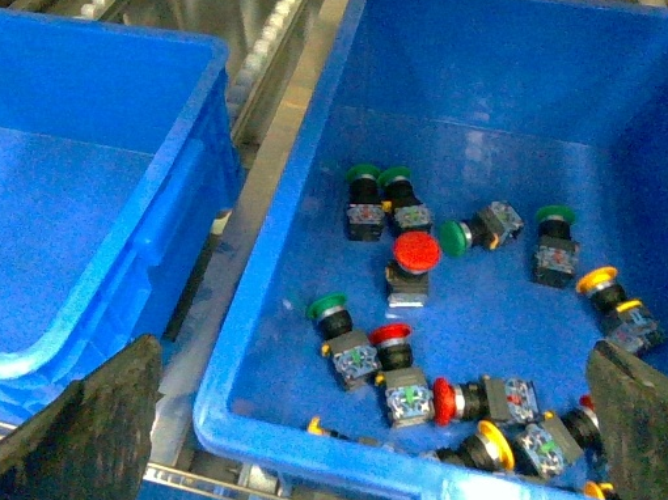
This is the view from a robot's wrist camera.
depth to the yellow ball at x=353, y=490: Not found.
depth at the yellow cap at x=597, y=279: 48.9 centimetres.
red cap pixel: x=415, y=250
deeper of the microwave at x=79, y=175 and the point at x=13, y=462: Not in frame.
